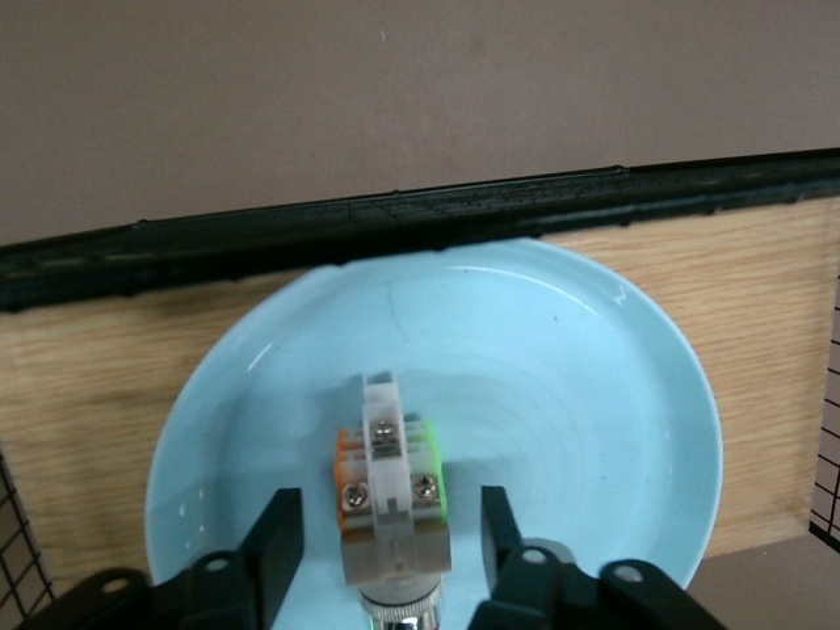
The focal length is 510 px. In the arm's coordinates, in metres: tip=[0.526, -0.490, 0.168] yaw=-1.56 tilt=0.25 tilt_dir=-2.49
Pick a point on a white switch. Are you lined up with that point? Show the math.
White switch: at (390, 487)
Spot straight below the gripper: (392, 513)
Offset right in the image ≈ -0.002 m
Offset up in the image ≈ 0.023 m
Image right, in the arm's axes = (cos(yaw), sin(yaw)) = (cos(-1.56), sin(-1.56)) = (0.011, -1.000)
Image up, in the arm's axes = (-sin(yaw), cos(yaw)) = (1.000, 0.011)
Move = offset right · image right + offset up · image up = -0.002 · (0.011, -1.000) + 0.023 · (1.000, 0.011) = (0.023, 0.002) m
New position = tip + move = (0.526, -0.490) + (0.023, 0.002) = (0.549, -0.488) m
Distance to move = √(0.023² + 0.002²) = 0.023 m
Lined up (within 0.02 m)? 0.023 ≥ 0.02, so no
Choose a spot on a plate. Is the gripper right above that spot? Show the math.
Plate: at (579, 379)
Spot straight below the gripper: (392, 513)
Offset right in the image ≈ 0.069 m
Offset up in the image ≈ 0.034 m
Image right, in the arm's axes = (cos(yaw), sin(yaw)) = (cos(-1.56), sin(-1.56)) = (0.011, -1.000)
Image up, in the arm's axes = (-sin(yaw), cos(yaw)) = (1.000, 0.011)
Move = offset right · image right + offset up · image up = 0.069 · (0.011, -1.000) + 0.034 · (1.000, 0.011) = (0.035, -0.069) m
New position = tip + move = (0.526, -0.490) + (0.035, -0.069) = (0.561, -0.559) m
Distance to move = √(0.035² + (-0.069)²) = 0.077 m
Lined up (within 0.02 m)? 0.077 ≥ 0.02, so no
